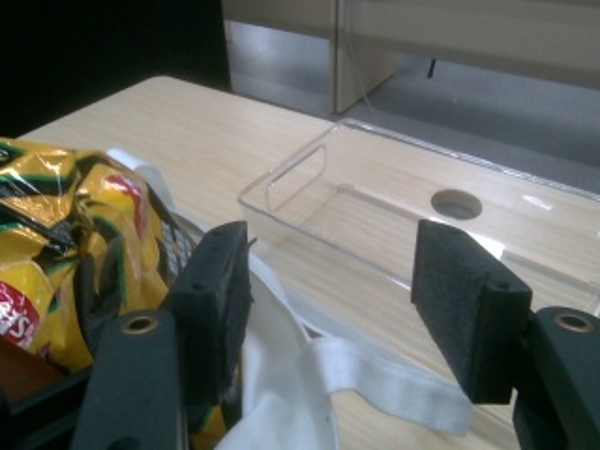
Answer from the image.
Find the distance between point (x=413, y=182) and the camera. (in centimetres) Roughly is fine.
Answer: 44 centimetres.
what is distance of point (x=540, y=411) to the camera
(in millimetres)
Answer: 67 millimetres.
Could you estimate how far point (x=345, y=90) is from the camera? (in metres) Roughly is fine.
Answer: 1.79 metres.
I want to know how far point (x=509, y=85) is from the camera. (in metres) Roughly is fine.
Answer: 1.98 metres.
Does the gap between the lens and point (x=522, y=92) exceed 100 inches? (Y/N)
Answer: N.
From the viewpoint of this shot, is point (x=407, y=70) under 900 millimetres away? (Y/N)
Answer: N.
